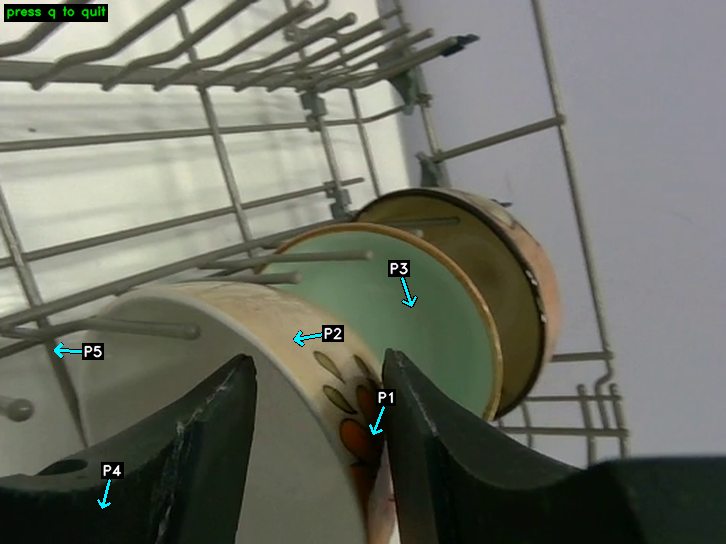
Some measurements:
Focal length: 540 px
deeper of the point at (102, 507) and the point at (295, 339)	the point at (295, 339)
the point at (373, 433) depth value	14 cm
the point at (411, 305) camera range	24 cm
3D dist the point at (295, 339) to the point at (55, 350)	11 cm
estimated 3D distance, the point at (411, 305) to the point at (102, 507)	20 cm
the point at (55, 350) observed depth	19 cm
